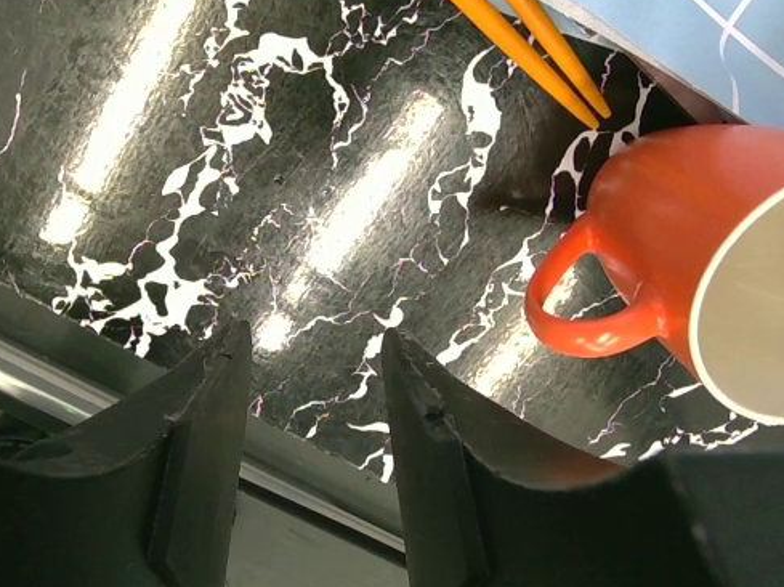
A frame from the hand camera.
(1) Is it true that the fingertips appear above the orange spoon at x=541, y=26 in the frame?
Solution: no
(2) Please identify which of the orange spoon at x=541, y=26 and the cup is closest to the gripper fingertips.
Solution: the cup
